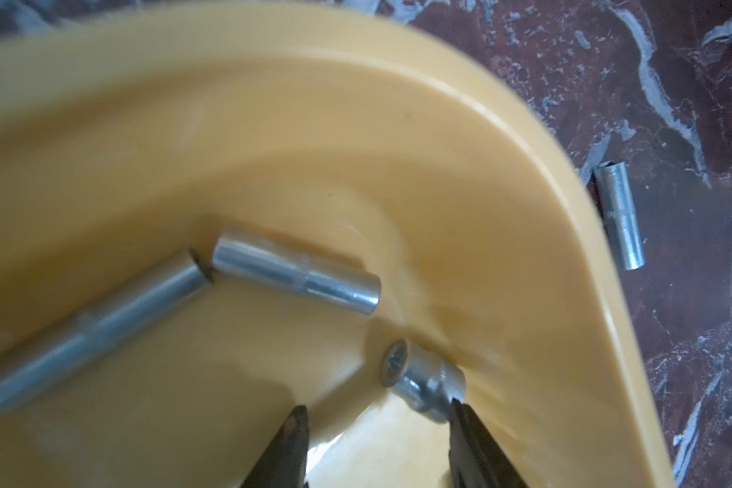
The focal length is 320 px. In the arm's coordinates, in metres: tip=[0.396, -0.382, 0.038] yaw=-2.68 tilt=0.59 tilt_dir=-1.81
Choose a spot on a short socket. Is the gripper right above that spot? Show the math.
Short socket: at (428, 379)
Where the gripper would land: (365, 397)
Error right in the picture ≈ 0.015 m
Error up in the picture ≈ 0.009 m
Picture right, in the arm's axes = (cos(yaw), sin(yaw)) = (cos(-2.68), sin(-2.68)) = (-0.895, -0.445)
Picture up, in the arm's axes = (-sin(yaw), cos(yaw)) = (0.445, -0.895)
Move = error right * picture right + error up * picture up = 0.015 * (-0.895, -0.445) + 0.009 * (0.445, -0.895) = (-0.009, -0.015) m
Target = tip + move = (0.396, -0.382) + (-0.009, -0.015) = (0.387, -0.397) m
Length of the move = sqrt((-0.009)^2 + (-0.015)^2) = 0.017 m
Lined up (within 0.02 m)? 0.017 < 0.02, so yes
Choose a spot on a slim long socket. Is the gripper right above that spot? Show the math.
Slim long socket: at (90, 329)
Where the gripper would land: (365, 397)
Error right in the picture ≈ -0.068 m
Error up in the picture ≈ 0.033 m
Picture right, in the arm's axes = (cos(yaw), sin(yaw)) = (cos(-2.68), sin(-2.68)) = (-0.895, -0.445)
Picture up, in the arm's axes = (-sin(yaw), cos(yaw)) = (0.445, -0.895)
Move = error right * picture right + error up * picture up = -0.068 * (-0.895, -0.445) + 0.033 * (0.445, -0.895) = (0.076, 0.001) m
Target = tip + move = (0.396, -0.382) + (0.076, 0.001) = (0.472, -0.381) m
Length of the move = sqrt(0.076^2 + 0.001^2) = 0.076 m
Lined up (within 0.02 m)? 0.076 >= 0.02, so no
